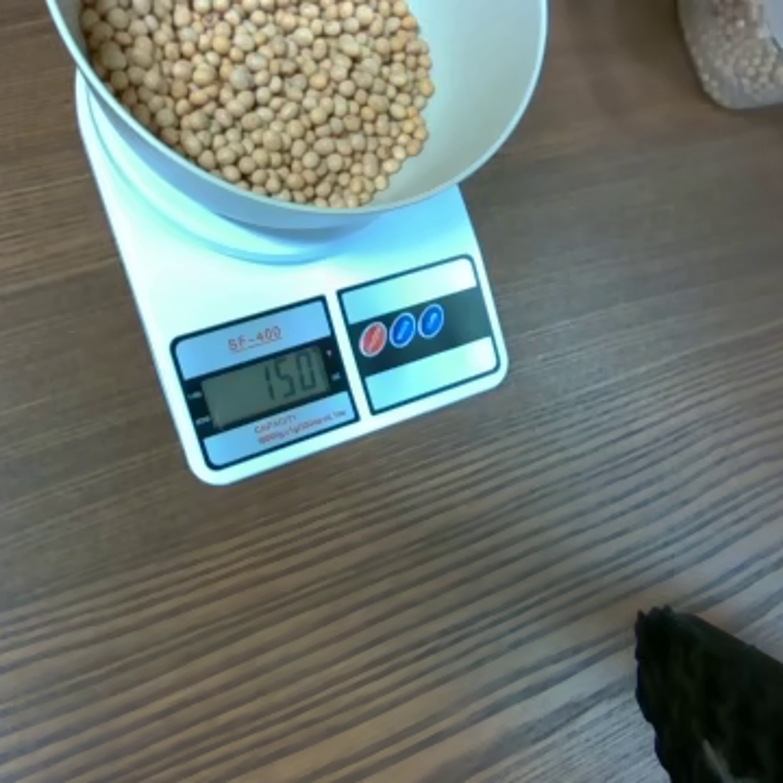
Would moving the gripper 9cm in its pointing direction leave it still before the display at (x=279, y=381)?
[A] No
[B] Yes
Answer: [B] Yes
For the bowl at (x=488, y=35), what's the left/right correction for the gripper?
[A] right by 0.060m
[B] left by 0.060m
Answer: [A] right by 0.060m
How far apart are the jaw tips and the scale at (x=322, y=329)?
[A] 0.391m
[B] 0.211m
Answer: [B] 0.211m
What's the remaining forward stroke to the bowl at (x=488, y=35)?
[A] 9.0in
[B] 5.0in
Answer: [A] 9.0in
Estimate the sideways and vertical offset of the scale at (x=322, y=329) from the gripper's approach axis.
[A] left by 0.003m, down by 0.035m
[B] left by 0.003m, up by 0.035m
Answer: [A] left by 0.003m, down by 0.035m
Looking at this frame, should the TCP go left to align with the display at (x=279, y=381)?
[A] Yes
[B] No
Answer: [A] Yes
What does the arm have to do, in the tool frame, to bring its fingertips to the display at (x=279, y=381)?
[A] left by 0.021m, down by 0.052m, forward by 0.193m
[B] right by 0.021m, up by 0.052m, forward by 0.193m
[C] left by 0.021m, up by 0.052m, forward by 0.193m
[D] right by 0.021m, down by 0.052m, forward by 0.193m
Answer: [A] left by 0.021m, down by 0.052m, forward by 0.193m
